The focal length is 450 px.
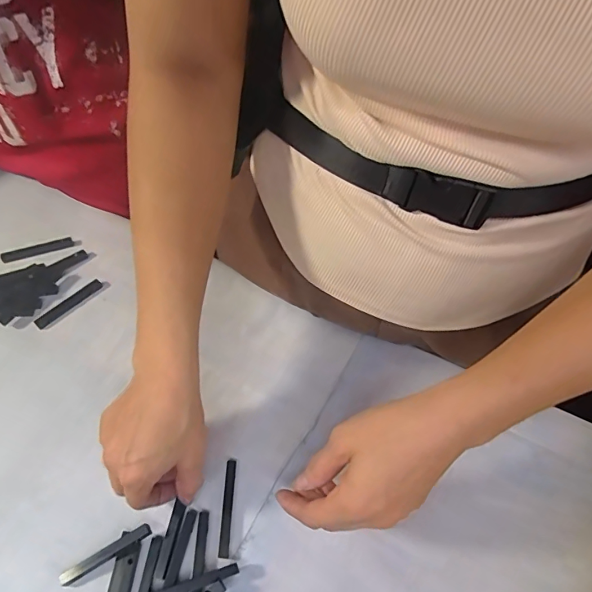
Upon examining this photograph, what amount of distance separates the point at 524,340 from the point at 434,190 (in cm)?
10.4

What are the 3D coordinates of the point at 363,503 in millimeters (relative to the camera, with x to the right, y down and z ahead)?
(40, 125, 259)

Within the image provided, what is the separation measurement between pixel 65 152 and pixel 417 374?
0.413 metres

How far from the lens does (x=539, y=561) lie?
1.140ft

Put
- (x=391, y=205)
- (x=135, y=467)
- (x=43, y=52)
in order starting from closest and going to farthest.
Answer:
(x=135, y=467) → (x=391, y=205) → (x=43, y=52)

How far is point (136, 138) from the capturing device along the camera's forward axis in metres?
0.307

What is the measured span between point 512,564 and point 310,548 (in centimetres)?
15.7

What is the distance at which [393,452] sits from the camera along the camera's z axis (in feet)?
0.846

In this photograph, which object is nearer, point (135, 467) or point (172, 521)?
point (135, 467)

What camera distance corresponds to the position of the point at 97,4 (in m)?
0.405

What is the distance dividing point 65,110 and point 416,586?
0.514 meters

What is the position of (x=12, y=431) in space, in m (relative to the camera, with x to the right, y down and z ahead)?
(-0.258, 0.123, 0.373)

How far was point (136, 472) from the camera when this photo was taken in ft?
0.927

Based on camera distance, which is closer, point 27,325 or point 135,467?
point 135,467

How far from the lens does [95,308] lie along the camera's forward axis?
448 mm

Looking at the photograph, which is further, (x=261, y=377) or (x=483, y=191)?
(x=261, y=377)

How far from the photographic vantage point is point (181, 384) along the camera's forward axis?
29.8 centimetres

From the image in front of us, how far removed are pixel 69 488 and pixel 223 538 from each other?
0.139 meters

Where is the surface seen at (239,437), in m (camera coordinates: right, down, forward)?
(-0.051, 0.126, 0.382)

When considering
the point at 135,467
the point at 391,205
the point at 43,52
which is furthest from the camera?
the point at 43,52

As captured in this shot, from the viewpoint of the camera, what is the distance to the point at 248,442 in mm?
381

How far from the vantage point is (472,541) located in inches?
13.67

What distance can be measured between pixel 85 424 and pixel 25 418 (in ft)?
0.191
